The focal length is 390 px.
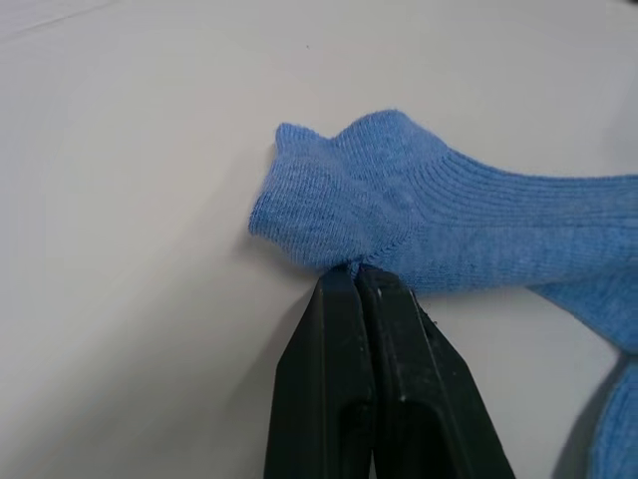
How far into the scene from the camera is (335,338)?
6.4cm

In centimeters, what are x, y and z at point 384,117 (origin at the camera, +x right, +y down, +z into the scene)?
(2.0, -3.8, 12.3)

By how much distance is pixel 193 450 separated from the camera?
0.08m

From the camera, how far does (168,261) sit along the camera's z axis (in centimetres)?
10.5

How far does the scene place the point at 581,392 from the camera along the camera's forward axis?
0.10 metres

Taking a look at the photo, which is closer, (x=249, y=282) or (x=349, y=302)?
(x=349, y=302)

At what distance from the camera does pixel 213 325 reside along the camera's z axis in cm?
9.7

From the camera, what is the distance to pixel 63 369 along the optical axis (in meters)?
0.09

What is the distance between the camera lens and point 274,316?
9.8 cm

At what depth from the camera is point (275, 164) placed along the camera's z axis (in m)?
0.11

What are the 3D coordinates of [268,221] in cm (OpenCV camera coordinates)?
(-1.2, -0.4, 9.4)

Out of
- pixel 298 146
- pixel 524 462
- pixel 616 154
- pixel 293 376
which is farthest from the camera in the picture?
pixel 616 154

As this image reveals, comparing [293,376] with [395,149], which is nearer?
[293,376]

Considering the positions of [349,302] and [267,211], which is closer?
[349,302]

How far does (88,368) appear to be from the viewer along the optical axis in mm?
88

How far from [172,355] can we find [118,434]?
19 mm

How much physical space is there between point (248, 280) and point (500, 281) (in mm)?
65

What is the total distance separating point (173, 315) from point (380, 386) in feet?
0.19

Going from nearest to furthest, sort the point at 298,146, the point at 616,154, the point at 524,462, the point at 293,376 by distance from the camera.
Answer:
the point at 293,376
the point at 524,462
the point at 298,146
the point at 616,154

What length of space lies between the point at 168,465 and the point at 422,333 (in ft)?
0.19

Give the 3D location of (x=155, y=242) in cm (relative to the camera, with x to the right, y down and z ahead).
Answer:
(-4.4, 0.1, 10.7)

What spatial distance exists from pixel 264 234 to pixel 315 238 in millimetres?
12
